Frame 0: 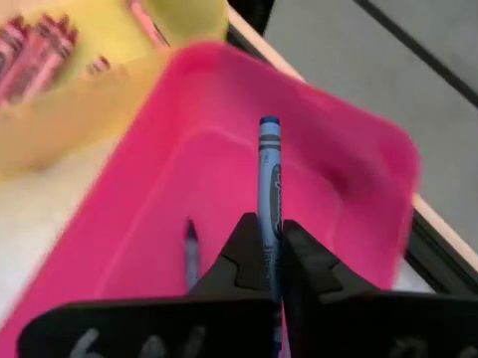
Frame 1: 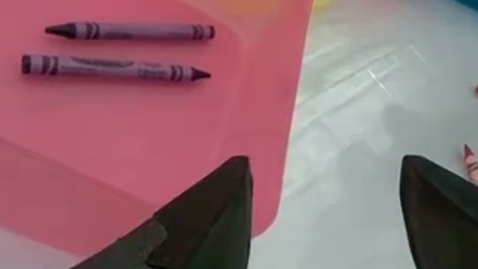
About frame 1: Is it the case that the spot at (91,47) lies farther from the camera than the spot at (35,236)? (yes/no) Yes
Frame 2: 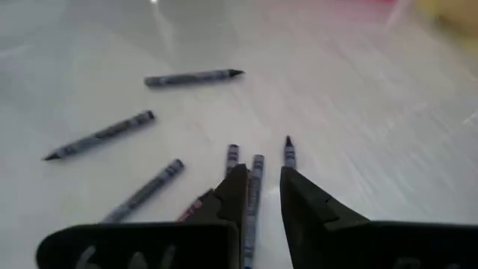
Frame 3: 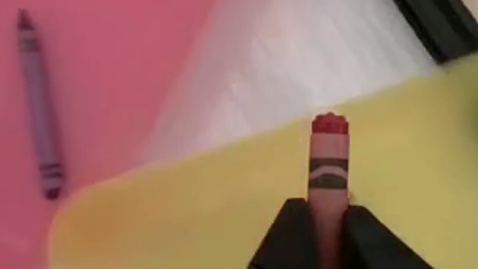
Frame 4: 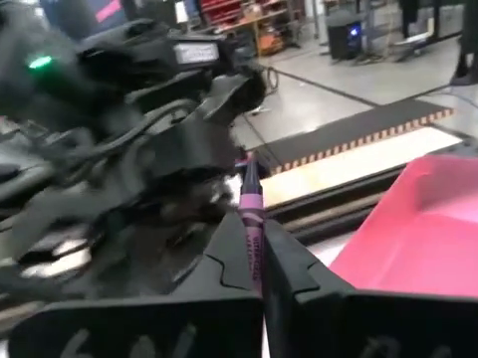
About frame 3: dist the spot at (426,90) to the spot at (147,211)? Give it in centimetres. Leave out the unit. 13.8
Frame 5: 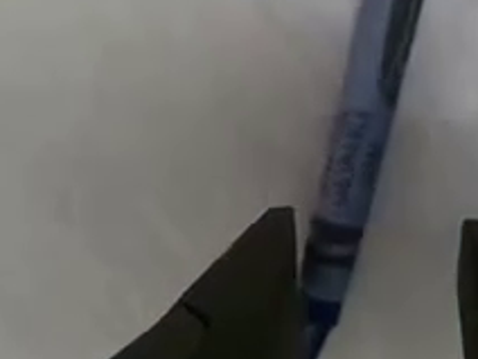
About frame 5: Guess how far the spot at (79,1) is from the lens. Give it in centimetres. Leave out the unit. 10.7
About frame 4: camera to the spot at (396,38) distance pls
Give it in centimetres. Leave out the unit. 396.7
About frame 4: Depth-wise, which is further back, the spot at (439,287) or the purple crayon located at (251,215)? spot at (439,287)
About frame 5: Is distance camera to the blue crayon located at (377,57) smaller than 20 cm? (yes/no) Yes
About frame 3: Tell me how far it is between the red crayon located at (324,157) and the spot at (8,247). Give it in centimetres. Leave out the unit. 20.4
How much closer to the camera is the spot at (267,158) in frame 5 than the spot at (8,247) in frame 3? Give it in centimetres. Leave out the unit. 14.4
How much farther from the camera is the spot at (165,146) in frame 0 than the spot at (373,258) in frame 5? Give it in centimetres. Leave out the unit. 8.2
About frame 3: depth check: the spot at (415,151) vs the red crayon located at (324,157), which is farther spot at (415,151)
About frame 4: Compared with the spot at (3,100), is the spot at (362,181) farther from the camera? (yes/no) Yes
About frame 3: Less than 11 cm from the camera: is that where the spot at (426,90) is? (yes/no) No
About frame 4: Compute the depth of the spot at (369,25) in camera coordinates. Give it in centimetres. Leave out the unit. 415.0
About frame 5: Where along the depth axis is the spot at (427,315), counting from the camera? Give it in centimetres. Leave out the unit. 10.8
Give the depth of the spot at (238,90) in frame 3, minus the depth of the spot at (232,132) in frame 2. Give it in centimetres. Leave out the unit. 6.8
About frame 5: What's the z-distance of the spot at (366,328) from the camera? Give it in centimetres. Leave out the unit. 10.9
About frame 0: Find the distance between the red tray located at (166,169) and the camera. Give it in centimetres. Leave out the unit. 19.7
